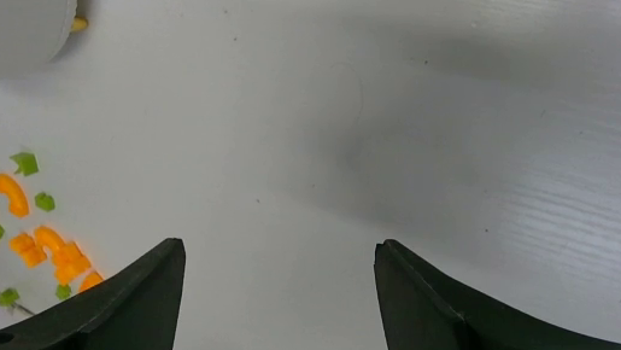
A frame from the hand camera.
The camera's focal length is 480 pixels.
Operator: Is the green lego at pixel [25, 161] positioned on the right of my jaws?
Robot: no
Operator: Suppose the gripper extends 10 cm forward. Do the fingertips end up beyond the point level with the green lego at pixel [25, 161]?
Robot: no
